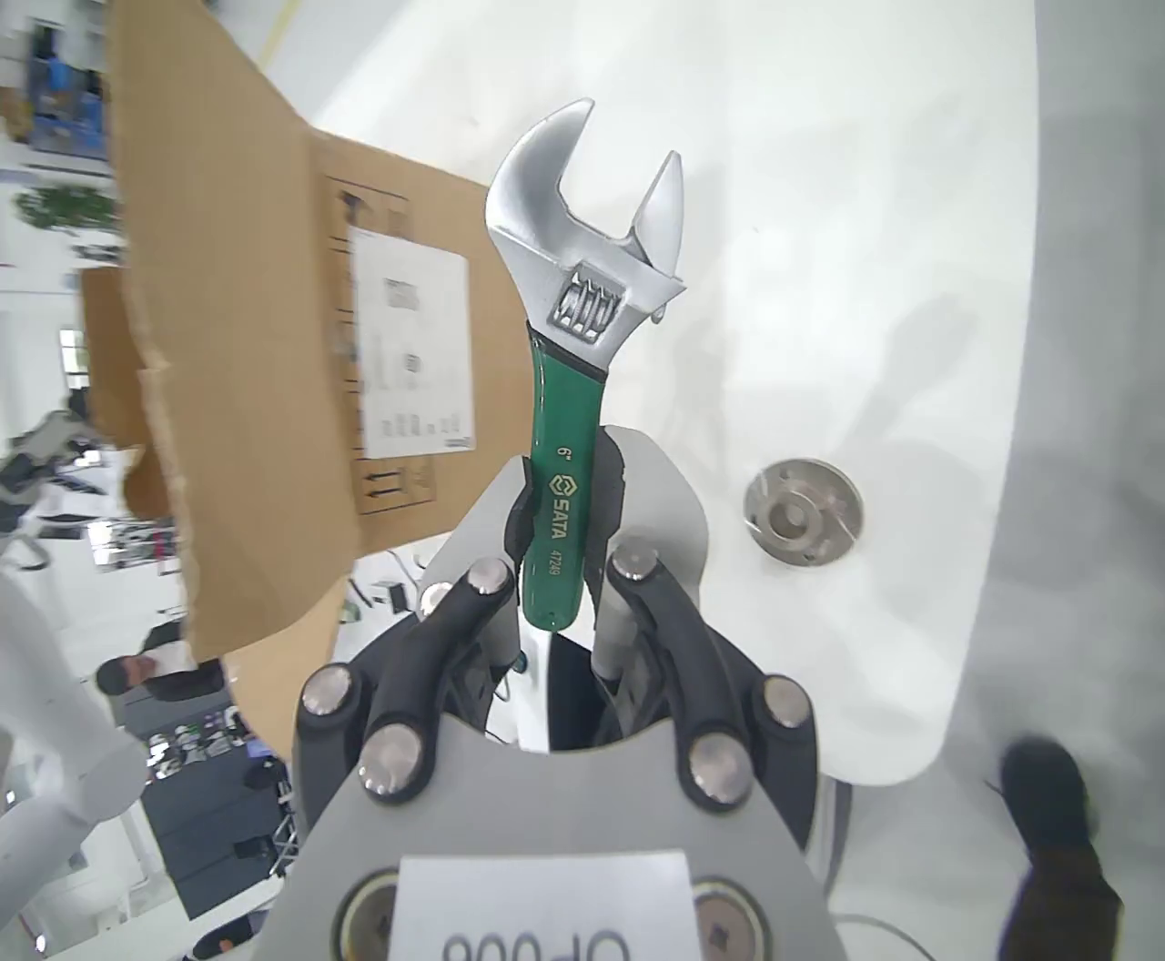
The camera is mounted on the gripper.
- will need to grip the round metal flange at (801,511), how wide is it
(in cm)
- 5.8 centimetres
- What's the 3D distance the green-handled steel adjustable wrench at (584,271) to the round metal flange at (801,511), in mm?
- 163 millimetres
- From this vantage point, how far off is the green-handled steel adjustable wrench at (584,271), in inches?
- 4.1 inches
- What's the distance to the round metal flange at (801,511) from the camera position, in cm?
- 20.5 centimetres
